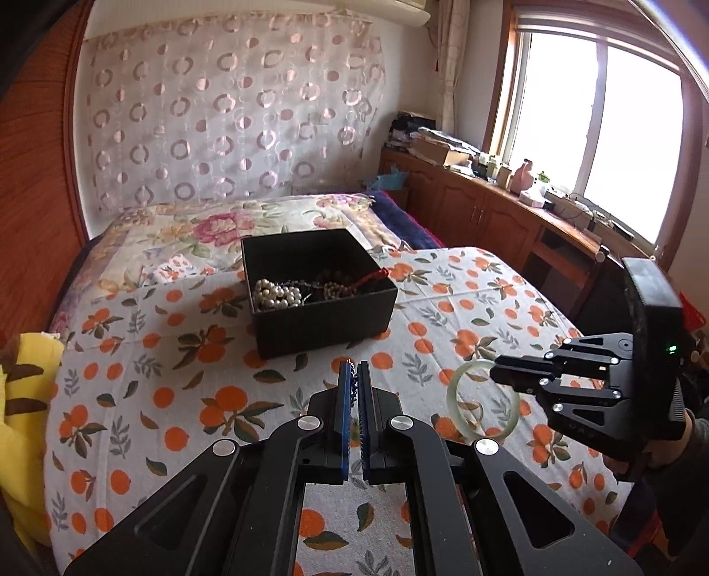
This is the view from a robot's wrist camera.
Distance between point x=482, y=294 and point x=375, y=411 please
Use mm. 330 mm
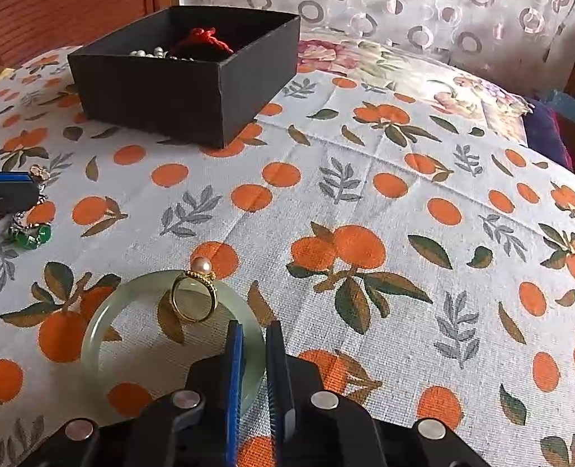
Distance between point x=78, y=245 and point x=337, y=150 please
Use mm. 158 mm
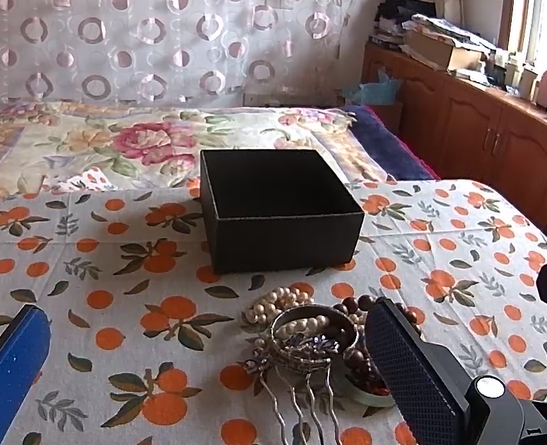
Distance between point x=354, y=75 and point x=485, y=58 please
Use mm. 897 mm
